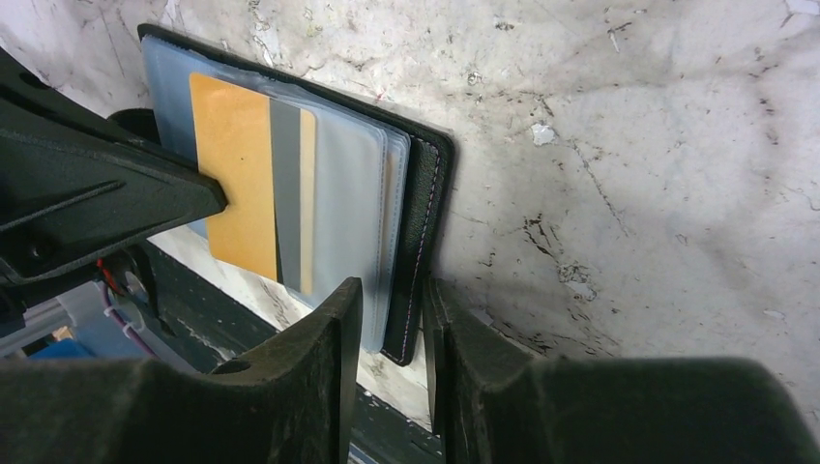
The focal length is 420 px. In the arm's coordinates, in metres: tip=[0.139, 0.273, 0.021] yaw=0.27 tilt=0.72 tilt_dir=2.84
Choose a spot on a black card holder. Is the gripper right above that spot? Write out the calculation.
Black card holder: pixel (431, 159)
Where the gripper would land: (397, 283)
Error right in the image ≈ 0.011 m
Error up in the image ≈ 0.048 m
Image right, in the arm's axes = (cos(yaw), sin(yaw)) = (cos(0.27), sin(0.27)) = (0.964, 0.267)
Image up, in the arm's axes = (-sin(yaw), cos(yaw)) = (-0.267, 0.964)
Move = error right · image right + error up · image up = 0.011 · (0.964, 0.267) + 0.048 · (-0.267, 0.964) = (-0.002, 0.049) m
New position = tip + move = (0.139, 0.273) + (-0.002, 0.049) = (0.137, 0.322) m
Length of the move = √((-0.002)² + 0.049²) = 0.049 m
Lined up (within 0.02 m)? 0.049 ≥ 0.02, so no
